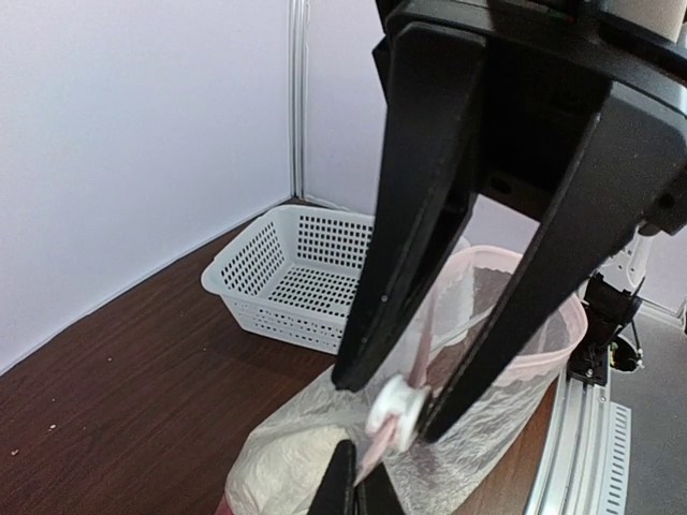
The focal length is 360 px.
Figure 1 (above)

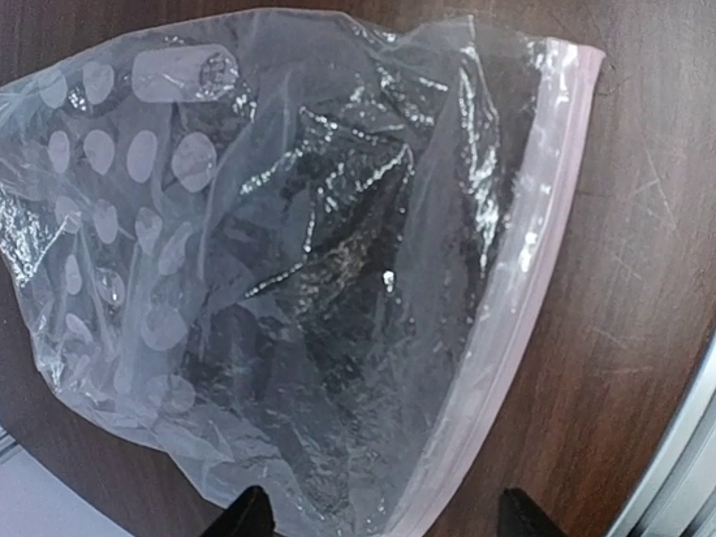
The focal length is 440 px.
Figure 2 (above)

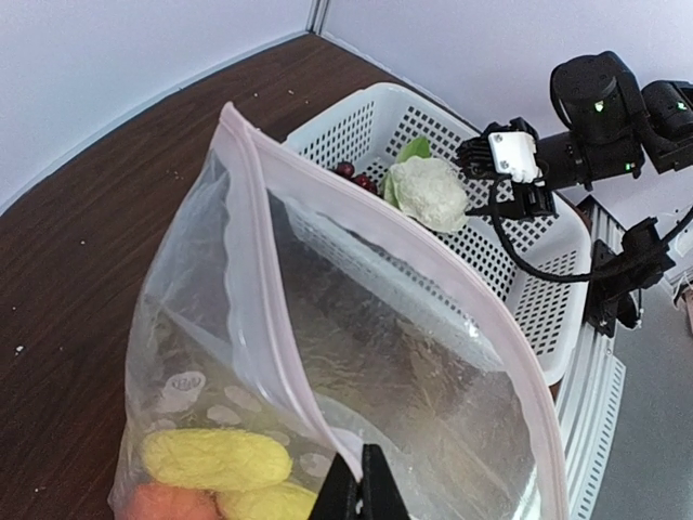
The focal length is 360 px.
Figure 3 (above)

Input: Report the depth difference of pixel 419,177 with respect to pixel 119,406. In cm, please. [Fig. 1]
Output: Estimated -32.0 cm.
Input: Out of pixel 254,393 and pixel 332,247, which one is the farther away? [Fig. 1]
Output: Pixel 332,247 is deeper.
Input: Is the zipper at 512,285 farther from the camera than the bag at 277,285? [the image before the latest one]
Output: nope
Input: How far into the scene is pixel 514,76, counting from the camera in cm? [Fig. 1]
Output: It's roughly 6.4 cm from the lens.
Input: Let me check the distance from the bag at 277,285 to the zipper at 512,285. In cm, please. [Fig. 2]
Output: Best guess: 10.4 cm.
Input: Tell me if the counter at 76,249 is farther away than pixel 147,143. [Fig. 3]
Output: nope
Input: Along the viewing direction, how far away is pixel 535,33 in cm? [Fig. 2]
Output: That's 12.1 cm.
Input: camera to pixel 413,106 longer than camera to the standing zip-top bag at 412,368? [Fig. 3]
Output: yep
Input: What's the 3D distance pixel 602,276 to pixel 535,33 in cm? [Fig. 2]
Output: Best guess: 8.6 cm.
